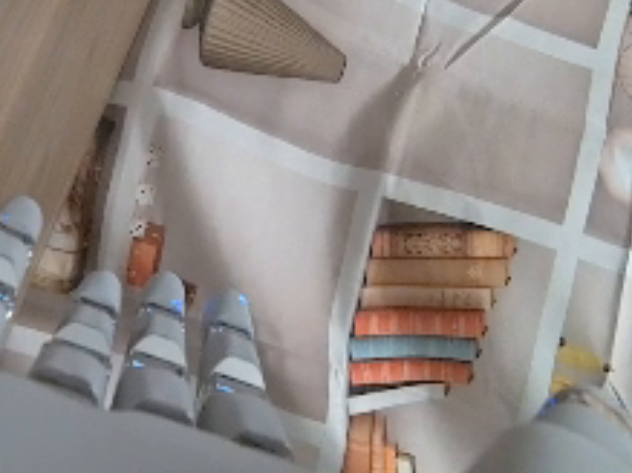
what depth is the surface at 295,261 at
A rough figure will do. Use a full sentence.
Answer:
The distance between the lens and the surface at 295,261 is 51 cm.
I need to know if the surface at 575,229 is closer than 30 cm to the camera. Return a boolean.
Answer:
false
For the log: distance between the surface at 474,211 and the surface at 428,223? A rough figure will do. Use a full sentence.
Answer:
distance from the surface at 474,211 to the surface at 428,223 is roughly 4 cm
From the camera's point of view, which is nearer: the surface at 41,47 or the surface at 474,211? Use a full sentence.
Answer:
The surface at 41,47 and the surface at 474,211 differ in depth, and the closer of them is the surface at 41,47.
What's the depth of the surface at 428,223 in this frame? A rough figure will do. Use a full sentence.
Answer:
Along the camera's viewing axis, the surface at 428,223 is 52 cm out.
